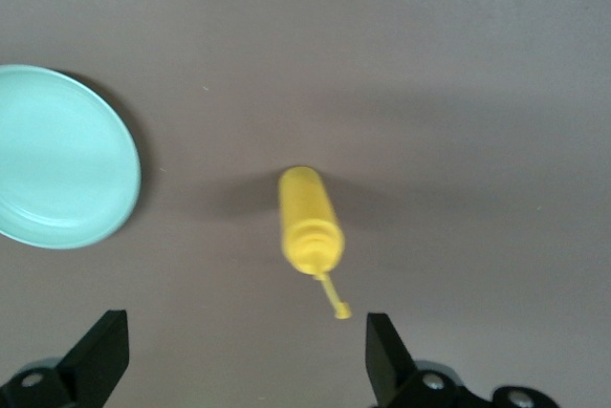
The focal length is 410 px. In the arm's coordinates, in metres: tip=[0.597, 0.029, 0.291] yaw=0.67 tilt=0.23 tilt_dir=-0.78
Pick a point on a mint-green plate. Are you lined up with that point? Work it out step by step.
Mint-green plate: pixel (39, 156)
Going straight down, the gripper lands at: (257, 138)
Gap right in the image ≈ -0.236 m
Gap up in the image ≈ -0.015 m
Image right, in the arm's axes = (cos(yaw), sin(yaw)) = (cos(0.67), sin(0.67)) = (0.784, 0.621)
Image up, in the arm's axes = (-sin(yaw), cos(yaw)) = (-0.621, 0.784)
Move = gap right * image right + gap up * image up = -0.236 * (0.784, 0.621) + (-0.015) * (-0.621, 0.784) = (-0.176, -0.158) m
Goal = tip + move = (0.597, 0.029) + (-0.176, -0.158) = (0.421, -0.129) m
Length of the move = sqrt((-0.176)^2 + (-0.158)^2) = 0.237 m
Lined up (within 0.02 m)? 0.237 >= 0.02, so no
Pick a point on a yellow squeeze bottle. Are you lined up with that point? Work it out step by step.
Yellow squeeze bottle: pixel (313, 242)
Going straight down, the gripper lands at: (257, 138)
Gap right in the image ≈ 0.043 m
Gap up in the image ≈ -0.044 m
Image right, in the arm's axes = (cos(yaw), sin(yaw)) = (cos(0.67), sin(0.67)) = (0.784, 0.621)
Image up, in the arm's axes = (-sin(yaw), cos(yaw)) = (-0.621, 0.784)
Move = gap right * image right + gap up * image up = 0.043 * (0.784, 0.621) + (-0.044) * (-0.621, 0.784) = (0.061, -0.008) m
Goal = tip + move = (0.597, 0.029) + (0.061, -0.008) = (0.658, 0.021) m
Length of the move = sqrt(0.061^2 + (-0.008)^2) = 0.062 m
Lined up (within 0.02 m)? 0.062 >= 0.02, so no
